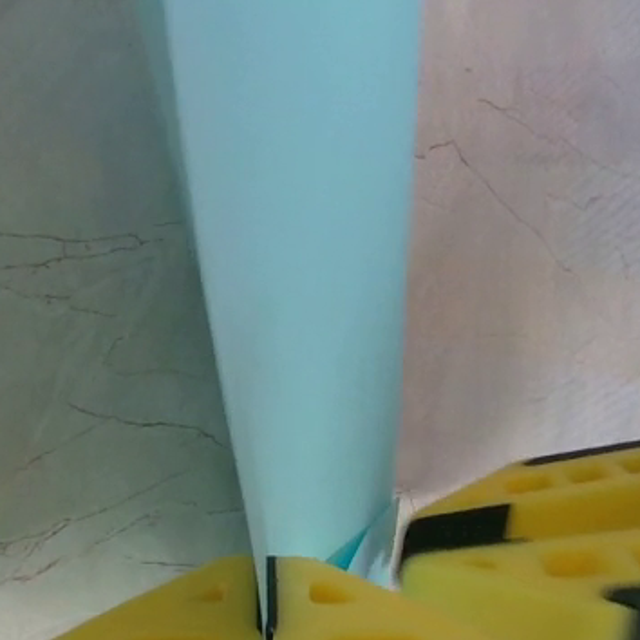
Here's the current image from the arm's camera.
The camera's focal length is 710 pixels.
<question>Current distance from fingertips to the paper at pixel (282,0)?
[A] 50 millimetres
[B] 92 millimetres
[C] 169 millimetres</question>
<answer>B</answer>
